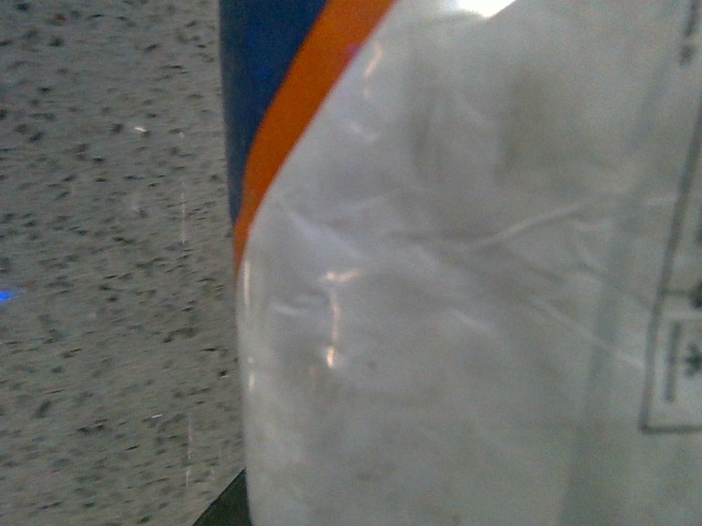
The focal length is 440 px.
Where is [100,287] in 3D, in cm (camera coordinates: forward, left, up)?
(9.8, 5.7, -0.4)

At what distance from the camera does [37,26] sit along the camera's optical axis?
0.087 meters

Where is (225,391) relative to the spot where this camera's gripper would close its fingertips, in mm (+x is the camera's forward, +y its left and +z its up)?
(13, 41, -10)

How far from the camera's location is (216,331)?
0.362 feet

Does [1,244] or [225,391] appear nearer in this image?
[1,244]

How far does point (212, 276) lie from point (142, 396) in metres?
0.033

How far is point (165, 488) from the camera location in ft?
0.353

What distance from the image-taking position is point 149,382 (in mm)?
105

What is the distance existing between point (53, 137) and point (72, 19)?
24mm

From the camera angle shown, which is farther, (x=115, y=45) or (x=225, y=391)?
(x=225, y=391)

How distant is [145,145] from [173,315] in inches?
1.58

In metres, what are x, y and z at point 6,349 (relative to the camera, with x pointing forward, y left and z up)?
(0.092, 0.074, -0.017)

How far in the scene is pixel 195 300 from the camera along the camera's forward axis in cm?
10.7

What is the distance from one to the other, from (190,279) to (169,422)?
1.41 inches

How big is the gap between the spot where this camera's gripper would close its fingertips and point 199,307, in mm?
48

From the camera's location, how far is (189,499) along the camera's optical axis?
0.361ft

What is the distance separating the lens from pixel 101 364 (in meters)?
0.100

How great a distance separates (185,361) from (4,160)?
5.7 cm

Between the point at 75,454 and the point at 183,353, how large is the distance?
32mm

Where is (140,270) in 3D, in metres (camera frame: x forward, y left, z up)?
(0.101, 0.049, 0.000)

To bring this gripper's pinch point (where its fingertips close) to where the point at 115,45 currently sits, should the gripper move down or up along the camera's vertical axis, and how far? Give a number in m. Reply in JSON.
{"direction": "up", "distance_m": 0.070}

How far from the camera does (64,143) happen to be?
0.297 feet

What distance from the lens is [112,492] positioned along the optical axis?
0.339ft
